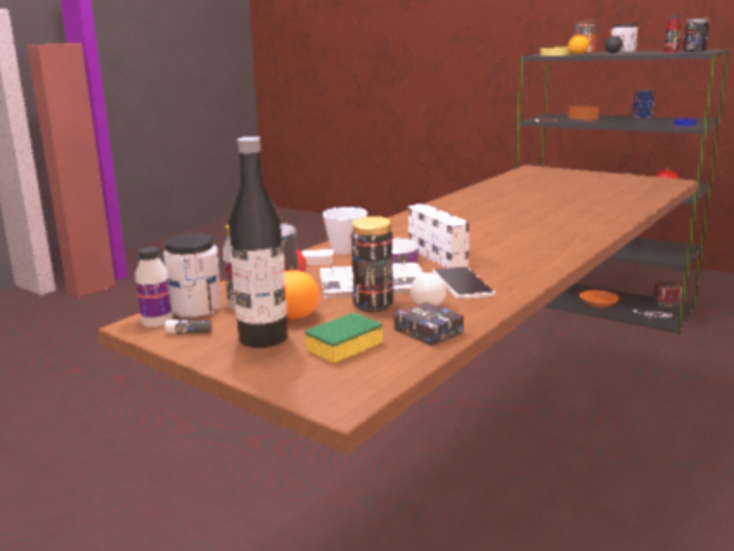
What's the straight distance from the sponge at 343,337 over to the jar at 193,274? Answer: approx. 0.29 metres
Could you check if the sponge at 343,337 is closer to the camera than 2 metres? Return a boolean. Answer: true
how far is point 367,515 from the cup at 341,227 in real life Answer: approx. 0.78 metres
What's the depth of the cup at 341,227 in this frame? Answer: approx. 1.39 metres
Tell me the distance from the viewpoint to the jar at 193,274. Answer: approx. 1.08 metres
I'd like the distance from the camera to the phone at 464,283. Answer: approx. 1.22 metres
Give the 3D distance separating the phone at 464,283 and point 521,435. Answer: approx. 1.00 metres
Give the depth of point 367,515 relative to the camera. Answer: approx. 1.74 metres
